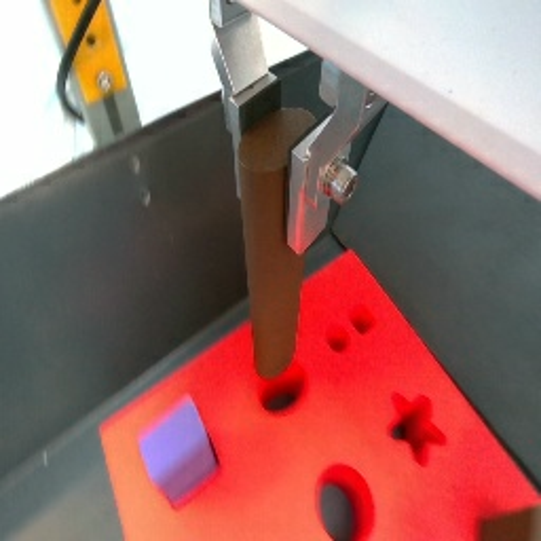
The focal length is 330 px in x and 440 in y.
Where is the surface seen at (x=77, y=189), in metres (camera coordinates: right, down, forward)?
(-0.120, -0.039, 0.209)

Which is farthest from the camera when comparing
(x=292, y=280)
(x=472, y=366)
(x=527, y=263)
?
(x=472, y=366)

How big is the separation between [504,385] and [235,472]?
0.225 metres

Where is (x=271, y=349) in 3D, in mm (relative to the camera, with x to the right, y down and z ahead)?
(5, 39, 216)

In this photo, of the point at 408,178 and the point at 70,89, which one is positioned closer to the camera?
the point at 70,89

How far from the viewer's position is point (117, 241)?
0.777 feet

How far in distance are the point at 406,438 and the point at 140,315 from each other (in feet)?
0.739

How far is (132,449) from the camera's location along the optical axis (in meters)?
0.219

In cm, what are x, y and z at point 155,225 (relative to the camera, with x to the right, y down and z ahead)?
(-8.3, -2.6, 24.9)

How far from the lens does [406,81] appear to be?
66mm

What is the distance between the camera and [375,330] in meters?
0.263

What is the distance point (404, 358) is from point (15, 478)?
0.309 meters

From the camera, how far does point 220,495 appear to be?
20.8 centimetres

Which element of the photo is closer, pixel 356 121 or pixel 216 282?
pixel 356 121

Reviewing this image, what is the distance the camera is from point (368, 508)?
0.214 m

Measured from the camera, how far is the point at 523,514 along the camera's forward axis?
0.565 feet

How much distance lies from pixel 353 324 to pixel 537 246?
15.1 cm

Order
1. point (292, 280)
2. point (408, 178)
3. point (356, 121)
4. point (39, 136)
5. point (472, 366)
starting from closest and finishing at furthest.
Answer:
point (356, 121) < point (292, 280) < point (39, 136) < point (472, 366) < point (408, 178)

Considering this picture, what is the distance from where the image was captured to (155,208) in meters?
0.244

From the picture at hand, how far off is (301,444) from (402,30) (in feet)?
0.661

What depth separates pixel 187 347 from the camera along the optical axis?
307 millimetres

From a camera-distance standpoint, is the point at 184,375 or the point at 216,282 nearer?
the point at 184,375

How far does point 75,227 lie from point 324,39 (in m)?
0.199
